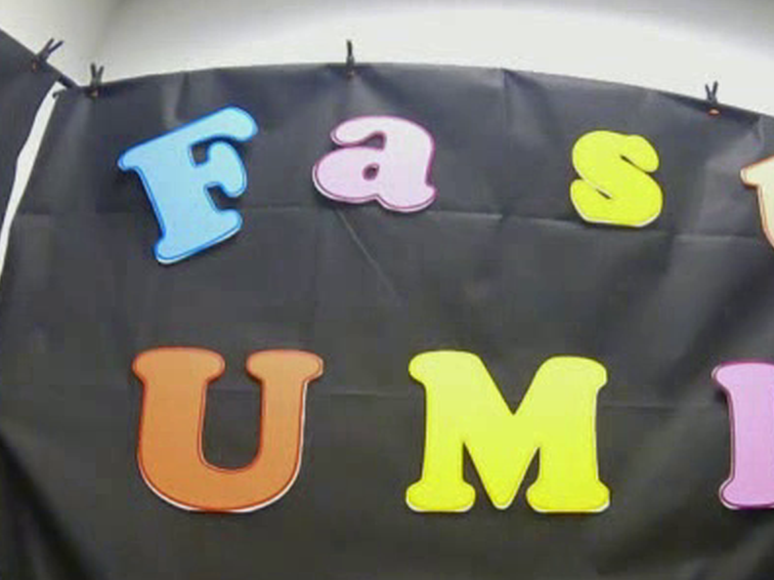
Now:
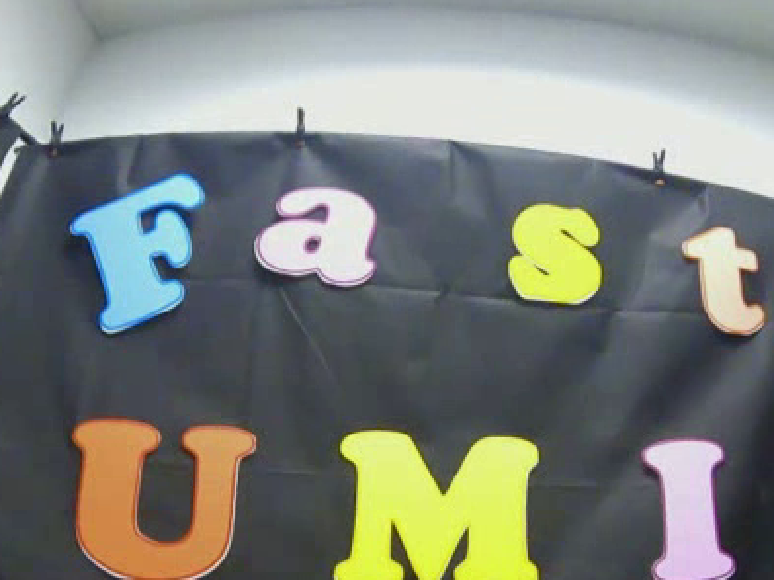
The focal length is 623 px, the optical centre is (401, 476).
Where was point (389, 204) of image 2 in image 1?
[446, 131]
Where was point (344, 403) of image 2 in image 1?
[411, 325]
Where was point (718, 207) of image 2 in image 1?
[773, 138]
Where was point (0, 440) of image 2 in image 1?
[55, 374]
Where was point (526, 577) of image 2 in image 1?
[598, 497]
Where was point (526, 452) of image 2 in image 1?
[594, 372]
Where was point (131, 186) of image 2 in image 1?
[180, 121]
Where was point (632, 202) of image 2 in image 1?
[688, 130]
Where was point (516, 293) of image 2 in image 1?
[579, 216]
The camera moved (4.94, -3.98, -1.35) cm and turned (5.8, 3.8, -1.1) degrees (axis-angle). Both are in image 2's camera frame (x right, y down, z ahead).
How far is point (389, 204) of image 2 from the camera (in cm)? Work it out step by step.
Match in image 1: (446, 131)
Lens distortion: too large to triangulate
Depth ≈ 106.5 cm
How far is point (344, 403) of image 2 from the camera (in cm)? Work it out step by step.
Match in image 1: (411, 325)
Lens distortion: too large to triangulate
Depth ≈ 101.5 cm
